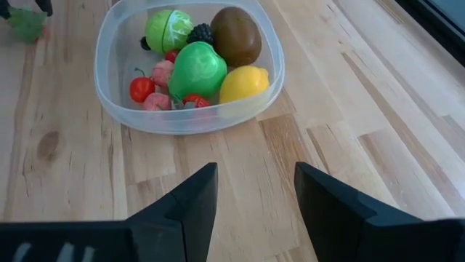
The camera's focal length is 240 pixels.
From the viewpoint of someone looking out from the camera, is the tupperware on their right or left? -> left
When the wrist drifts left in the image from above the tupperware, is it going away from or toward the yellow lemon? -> away from
